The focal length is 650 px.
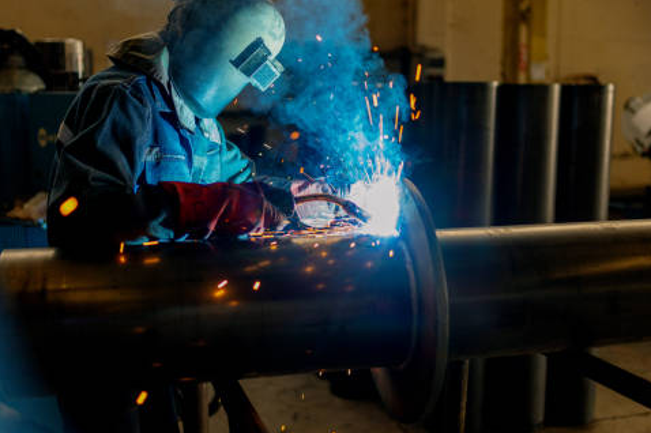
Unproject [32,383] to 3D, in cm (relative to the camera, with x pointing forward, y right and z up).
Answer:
(119, -54, -31)

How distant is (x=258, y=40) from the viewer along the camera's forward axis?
188cm

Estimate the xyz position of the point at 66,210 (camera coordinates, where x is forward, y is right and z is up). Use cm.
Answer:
(141, -56, 1)

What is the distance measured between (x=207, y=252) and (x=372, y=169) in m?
1.39

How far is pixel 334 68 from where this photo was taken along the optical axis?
427cm

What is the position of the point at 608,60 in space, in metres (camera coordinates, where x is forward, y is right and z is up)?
(6.91, 3.00, 1.66)

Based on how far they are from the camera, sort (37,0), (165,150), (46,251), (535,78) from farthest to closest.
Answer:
(535,78) → (37,0) → (165,150) → (46,251)

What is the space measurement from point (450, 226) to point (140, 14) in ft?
11.9

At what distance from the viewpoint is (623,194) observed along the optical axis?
6920 millimetres

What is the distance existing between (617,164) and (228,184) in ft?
21.6

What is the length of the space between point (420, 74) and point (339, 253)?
16.3ft

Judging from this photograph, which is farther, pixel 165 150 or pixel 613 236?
pixel 165 150

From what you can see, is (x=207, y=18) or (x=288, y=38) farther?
(x=288, y=38)

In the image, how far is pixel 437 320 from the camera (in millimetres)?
1099

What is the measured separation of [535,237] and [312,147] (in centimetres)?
266

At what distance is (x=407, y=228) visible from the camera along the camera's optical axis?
124 centimetres

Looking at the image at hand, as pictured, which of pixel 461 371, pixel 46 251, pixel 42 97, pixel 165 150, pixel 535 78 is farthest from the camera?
pixel 535 78

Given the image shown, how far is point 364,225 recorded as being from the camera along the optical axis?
1762 mm

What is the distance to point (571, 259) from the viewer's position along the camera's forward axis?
132cm

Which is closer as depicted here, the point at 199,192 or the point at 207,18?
the point at 199,192

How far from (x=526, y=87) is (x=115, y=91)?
2005mm

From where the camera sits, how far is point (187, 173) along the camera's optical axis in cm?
194

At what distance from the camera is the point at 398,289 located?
1237 mm
